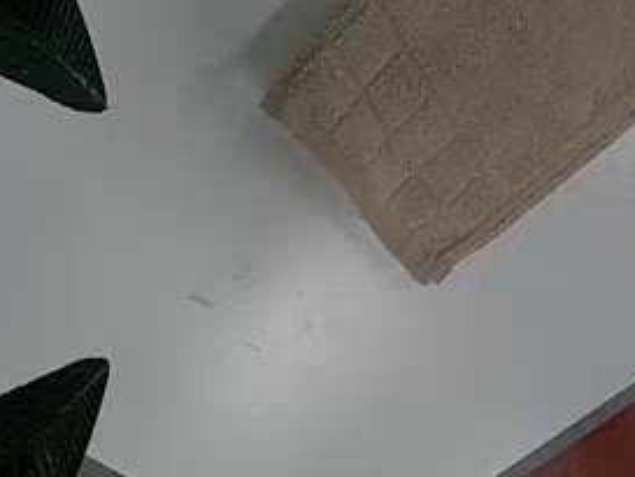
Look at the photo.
How far is the spot at [12, 238] from the spot at [536, 203]? [meters]
0.295 meters

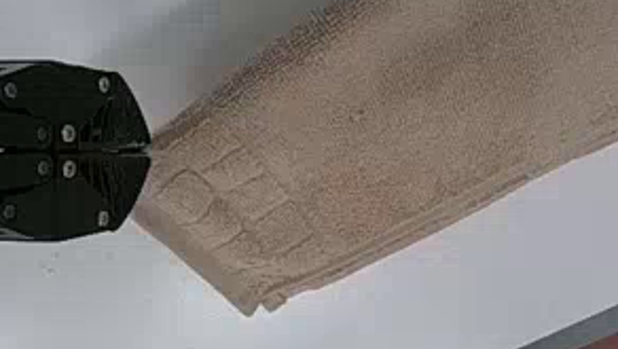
How far is the spot at [147, 41] from the spot at [360, 299]? [meters]
0.217 meters

